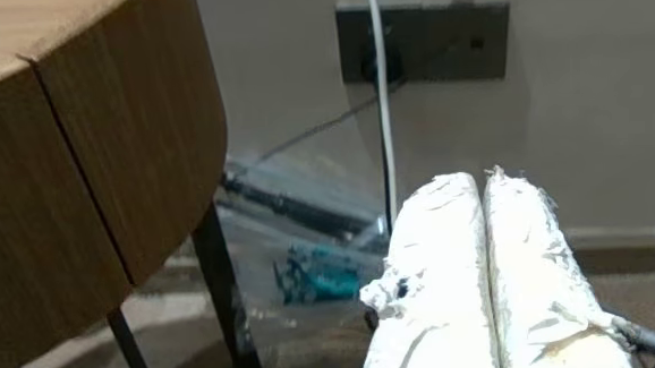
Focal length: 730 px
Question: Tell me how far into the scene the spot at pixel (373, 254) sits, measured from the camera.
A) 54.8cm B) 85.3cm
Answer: B

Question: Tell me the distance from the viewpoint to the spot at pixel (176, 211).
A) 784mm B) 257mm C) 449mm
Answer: C

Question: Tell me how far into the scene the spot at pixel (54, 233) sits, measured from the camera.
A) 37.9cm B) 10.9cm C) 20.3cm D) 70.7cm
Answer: A

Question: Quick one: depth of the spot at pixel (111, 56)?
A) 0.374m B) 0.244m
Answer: A

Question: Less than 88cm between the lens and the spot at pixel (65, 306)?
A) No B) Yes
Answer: B

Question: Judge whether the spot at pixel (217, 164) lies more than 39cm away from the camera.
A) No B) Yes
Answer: B

